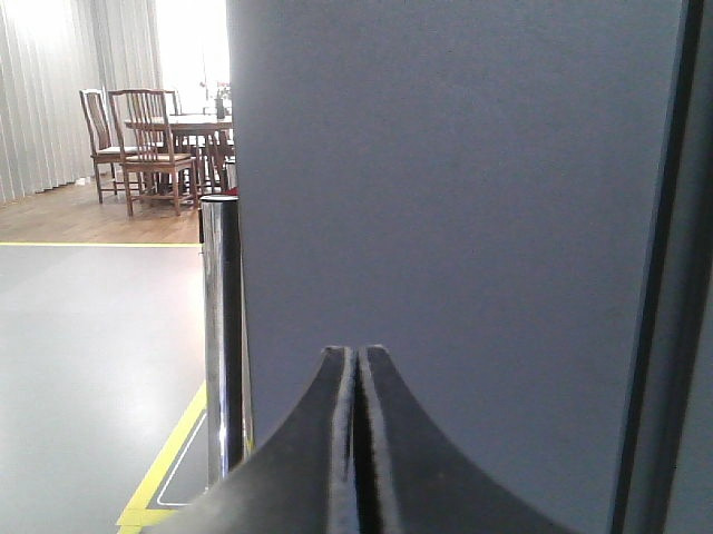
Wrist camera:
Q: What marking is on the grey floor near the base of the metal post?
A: There is a yellow line on the floor around the base of the post.
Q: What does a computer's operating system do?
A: Manages its hardware and runs programs
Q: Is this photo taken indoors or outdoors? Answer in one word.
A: Indoors
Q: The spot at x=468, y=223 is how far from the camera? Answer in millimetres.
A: 513mm
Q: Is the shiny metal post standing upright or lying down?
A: Standing upright
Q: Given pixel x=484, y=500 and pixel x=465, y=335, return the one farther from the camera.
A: pixel x=465, y=335
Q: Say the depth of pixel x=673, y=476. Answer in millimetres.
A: 582mm
